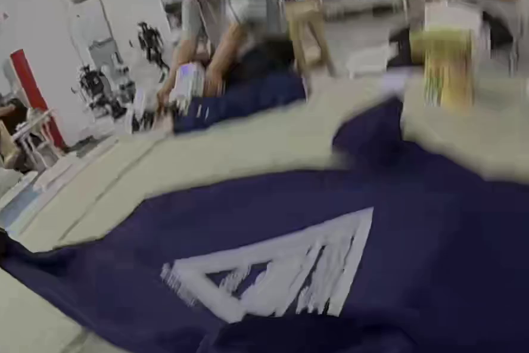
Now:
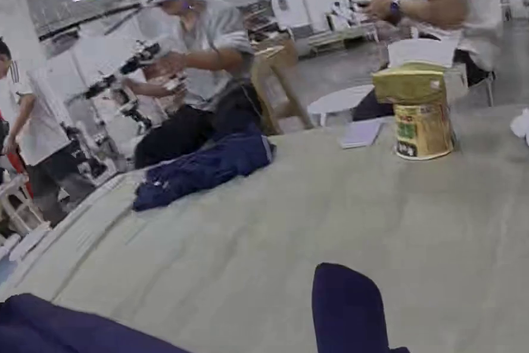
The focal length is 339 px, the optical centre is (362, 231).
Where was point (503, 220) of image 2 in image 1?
[510, 154]
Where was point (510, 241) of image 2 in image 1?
[515, 168]
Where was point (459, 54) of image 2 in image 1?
[486, 19]
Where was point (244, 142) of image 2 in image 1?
[282, 80]
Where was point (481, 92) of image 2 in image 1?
[504, 63]
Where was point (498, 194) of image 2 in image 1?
[509, 136]
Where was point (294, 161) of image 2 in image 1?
[329, 101]
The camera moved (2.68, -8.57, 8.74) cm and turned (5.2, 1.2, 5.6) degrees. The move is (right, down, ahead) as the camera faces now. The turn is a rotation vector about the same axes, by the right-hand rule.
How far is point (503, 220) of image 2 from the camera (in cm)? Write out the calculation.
Match in image 1: (510, 154)
Lens distortion: too large to triangulate
Depth ≈ 43.6 cm
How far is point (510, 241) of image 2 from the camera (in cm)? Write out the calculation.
Match in image 1: (515, 168)
Lens distortion: too large to triangulate
Depth ≈ 40.1 cm
